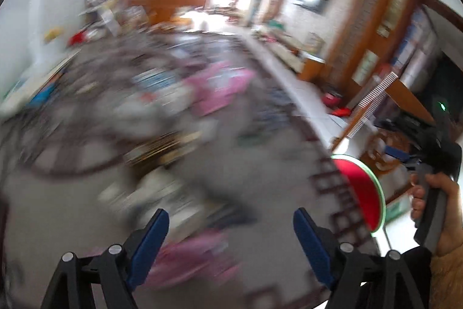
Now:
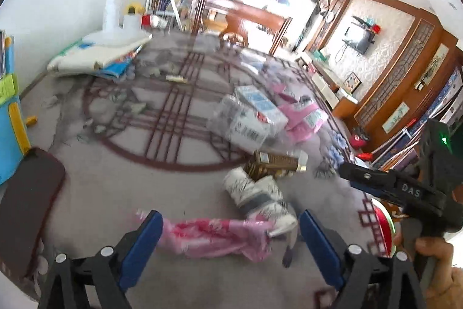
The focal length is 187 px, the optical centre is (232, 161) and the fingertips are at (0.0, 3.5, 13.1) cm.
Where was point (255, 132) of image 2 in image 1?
[135, 116]
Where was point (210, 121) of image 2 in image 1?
[106, 120]
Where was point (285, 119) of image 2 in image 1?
[186, 90]
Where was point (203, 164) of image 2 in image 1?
[96, 165]
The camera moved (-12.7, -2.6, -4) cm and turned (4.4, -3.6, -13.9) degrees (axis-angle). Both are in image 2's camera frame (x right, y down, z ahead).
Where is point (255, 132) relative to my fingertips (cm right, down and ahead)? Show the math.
Match in image 1: (135, 116)
Lens distortion: too large to triangulate
Depth ≈ 26.3 cm
Right of the camera = (x - centre x) * depth / focal length = (255 - 232) * 26.3 / 187 = 3.2 cm
Down from the camera = (y - centre y) * depth / focal length = (132 - 161) * 26.3 / 187 = -4.1 cm
Offset = (right, down, depth) - fingertips = (3.2, -4.1, 26.3) - (0.0, 3.5, 13.1) = (3.2, -7.6, 13.2) cm
Between the fingers? no
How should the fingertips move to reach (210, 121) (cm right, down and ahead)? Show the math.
Match in image 1: (106, 120)
Lens distortion: too large to triangulate
Depth ≈ 26.7 cm
Right of the camera = (x - centre x) * depth / focal length = (210 - 232) * 26.7 / 187 = -3.1 cm
Down from the camera = (y - centre y) * depth / focal length = (121 - 161) * 26.7 / 187 = -5.7 cm
Offset = (right, down, depth) - fingertips = (-3.1, -5.7, 26.7) - (0.0, 3.5, 13.1) = (-3.1, -9.2, 13.6) cm
Between the fingers? no
